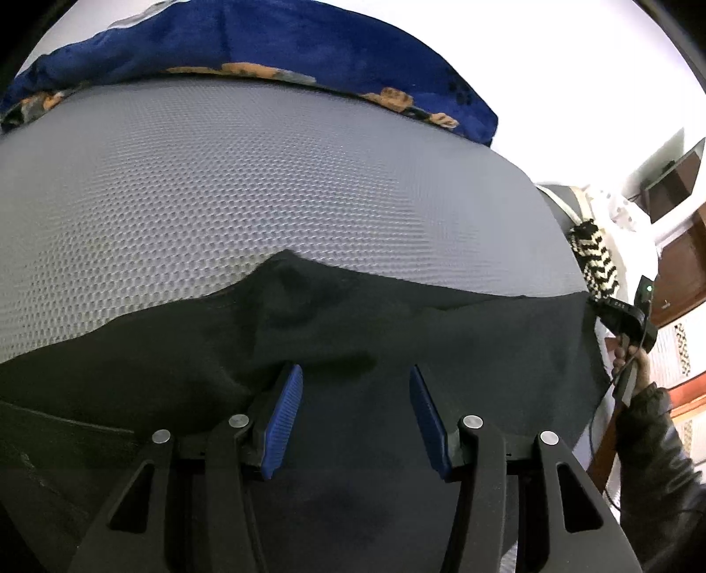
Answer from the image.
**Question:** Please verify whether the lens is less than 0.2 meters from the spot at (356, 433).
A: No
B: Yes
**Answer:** B

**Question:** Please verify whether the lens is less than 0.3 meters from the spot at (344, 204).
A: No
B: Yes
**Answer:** B

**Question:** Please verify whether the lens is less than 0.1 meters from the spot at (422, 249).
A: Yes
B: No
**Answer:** B

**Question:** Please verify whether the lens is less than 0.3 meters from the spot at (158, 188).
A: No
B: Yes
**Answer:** B

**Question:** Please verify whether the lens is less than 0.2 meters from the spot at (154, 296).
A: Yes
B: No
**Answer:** A

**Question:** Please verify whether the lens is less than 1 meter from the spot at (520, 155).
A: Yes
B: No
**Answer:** A

